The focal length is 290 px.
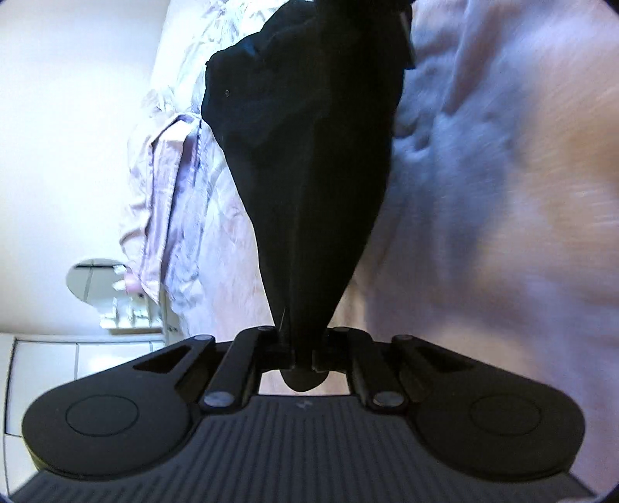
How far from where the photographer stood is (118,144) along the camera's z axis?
3.549 ft

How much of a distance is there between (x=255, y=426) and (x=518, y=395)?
6.5 centimetres

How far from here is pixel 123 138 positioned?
1079 mm

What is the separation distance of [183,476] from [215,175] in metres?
0.634

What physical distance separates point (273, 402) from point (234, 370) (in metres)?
0.018

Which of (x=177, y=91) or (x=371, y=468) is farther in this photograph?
(x=177, y=91)

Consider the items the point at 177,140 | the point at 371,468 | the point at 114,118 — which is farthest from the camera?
the point at 114,118

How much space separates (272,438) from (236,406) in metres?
0.014

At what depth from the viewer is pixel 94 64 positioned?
2.753 feet

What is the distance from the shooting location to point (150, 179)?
2.542ft

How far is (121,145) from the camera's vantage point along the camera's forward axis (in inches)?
42.89

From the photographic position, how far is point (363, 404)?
0.062 meters

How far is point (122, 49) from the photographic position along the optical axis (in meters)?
0.867

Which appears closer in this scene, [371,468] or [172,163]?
[371,468]

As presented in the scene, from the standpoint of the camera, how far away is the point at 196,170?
796 millimetres

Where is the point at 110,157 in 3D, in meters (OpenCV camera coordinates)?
(-0.933, -0.457, 1.093)

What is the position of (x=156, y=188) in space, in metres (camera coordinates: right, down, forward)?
(-0.466, -0.202, 0.798)

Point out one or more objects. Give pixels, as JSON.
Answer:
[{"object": "black garment", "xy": [310, 155]}, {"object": "pale pink bedspread", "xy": [484, 232]}]
